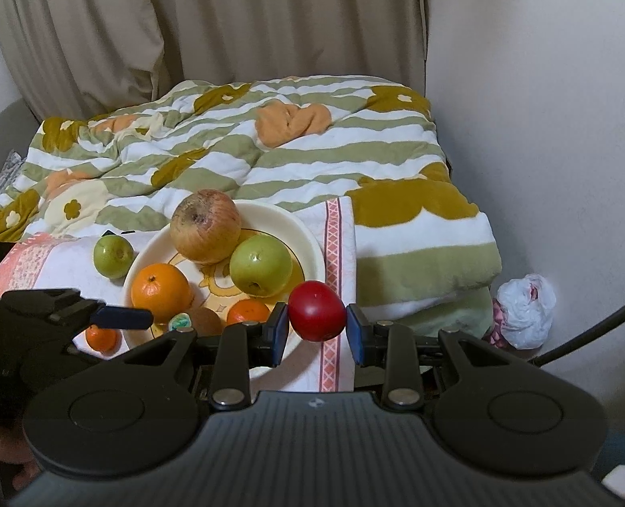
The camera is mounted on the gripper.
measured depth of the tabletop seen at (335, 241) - 310 mm
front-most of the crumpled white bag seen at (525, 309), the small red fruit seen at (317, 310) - the small red fruit
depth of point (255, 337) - 104 mm
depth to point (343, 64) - 1144 mm
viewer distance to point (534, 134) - 463 mm
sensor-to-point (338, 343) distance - 234 mm
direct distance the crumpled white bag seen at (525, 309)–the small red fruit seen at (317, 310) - 567 mm
